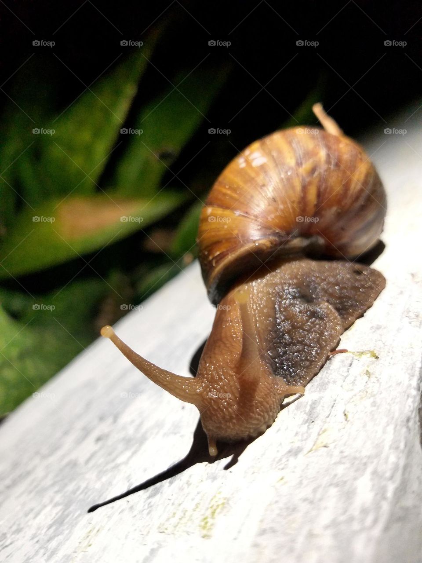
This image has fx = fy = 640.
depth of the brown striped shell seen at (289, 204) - 110 mm.
